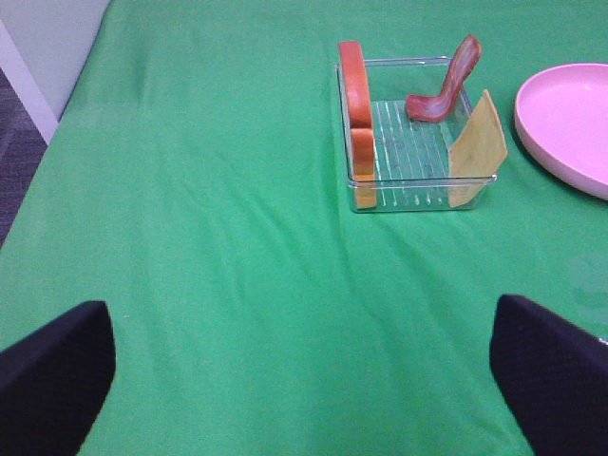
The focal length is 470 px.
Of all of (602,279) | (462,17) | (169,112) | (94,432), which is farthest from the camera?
(462,17)

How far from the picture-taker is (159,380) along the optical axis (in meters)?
0.357

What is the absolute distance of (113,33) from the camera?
0.677 m

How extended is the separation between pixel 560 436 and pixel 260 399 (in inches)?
11.10

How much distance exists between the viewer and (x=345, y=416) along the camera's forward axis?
33.8 centimetres

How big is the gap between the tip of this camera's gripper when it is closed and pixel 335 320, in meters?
0.272

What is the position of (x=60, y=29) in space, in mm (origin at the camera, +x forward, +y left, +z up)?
(578, 295, 217)

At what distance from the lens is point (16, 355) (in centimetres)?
8.9

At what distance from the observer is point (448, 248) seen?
427mm

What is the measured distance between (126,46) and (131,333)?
0.439 meters

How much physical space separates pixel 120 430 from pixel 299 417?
0.418 ft

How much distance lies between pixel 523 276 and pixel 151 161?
0.384 meters

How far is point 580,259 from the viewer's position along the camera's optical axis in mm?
416

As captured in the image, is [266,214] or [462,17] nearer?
[266,214]

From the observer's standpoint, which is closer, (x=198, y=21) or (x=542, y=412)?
(x=542, y=412)

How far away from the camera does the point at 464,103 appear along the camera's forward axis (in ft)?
1.628

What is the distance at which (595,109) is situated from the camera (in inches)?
21.22

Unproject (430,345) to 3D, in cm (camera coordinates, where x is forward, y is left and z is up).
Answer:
(37.0, -10.1, -10.8)

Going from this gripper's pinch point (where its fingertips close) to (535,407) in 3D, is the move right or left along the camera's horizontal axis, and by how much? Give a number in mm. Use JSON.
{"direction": "right", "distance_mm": 51}

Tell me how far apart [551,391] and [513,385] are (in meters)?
0.015

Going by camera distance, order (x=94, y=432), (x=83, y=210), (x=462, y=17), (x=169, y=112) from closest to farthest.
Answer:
(x=94, y=432) < (x=83, y=210) < (x=169, y=112) < (x=462, y=17)

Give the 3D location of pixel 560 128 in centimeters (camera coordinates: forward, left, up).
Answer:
(52.0, -28.5, 8.6)

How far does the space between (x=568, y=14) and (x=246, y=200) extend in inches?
21.79

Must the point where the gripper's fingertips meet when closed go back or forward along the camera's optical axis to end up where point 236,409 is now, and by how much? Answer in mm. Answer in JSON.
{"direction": "forward", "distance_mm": 222}

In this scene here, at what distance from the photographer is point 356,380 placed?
354 millimetres

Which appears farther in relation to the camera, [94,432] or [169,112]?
[169,112]

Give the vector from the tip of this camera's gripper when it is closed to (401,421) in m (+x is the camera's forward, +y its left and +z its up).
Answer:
(0.214, -0.070, -0.120)
